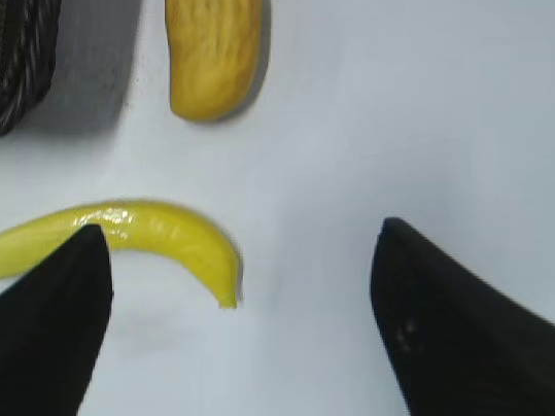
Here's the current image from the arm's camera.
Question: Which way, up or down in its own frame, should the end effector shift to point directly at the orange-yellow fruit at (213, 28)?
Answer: Up

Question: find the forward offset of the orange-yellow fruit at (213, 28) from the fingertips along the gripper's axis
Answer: 19.5 cm

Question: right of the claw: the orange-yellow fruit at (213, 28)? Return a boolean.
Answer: False

